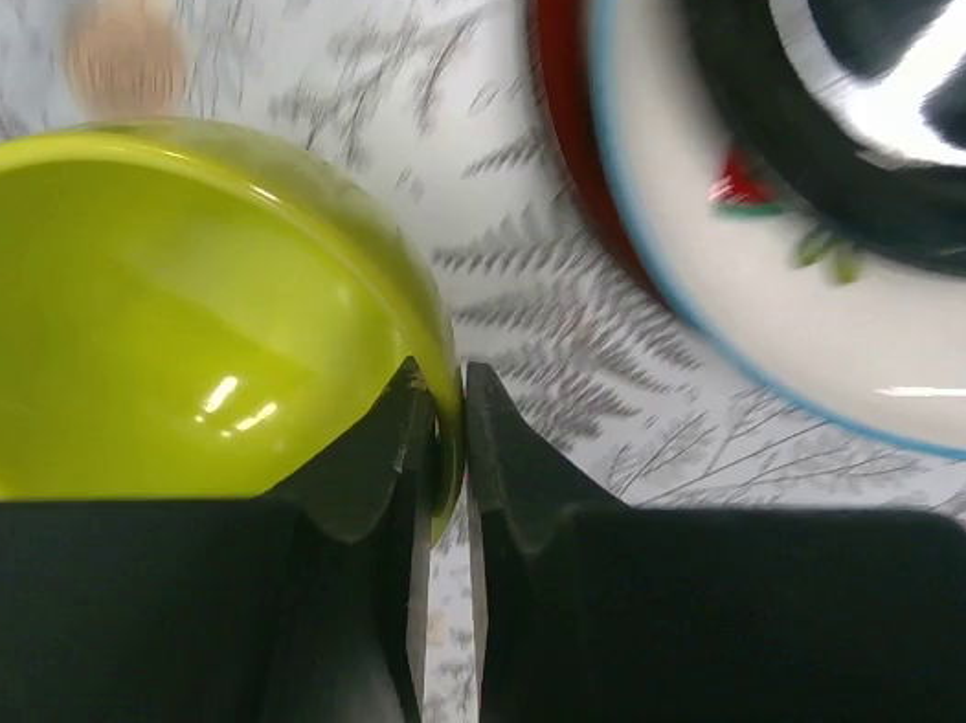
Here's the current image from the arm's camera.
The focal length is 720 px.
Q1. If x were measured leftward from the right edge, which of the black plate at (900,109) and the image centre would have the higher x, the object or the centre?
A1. the centre

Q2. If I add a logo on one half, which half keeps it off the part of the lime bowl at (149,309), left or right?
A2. right

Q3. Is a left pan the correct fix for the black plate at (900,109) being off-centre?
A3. no

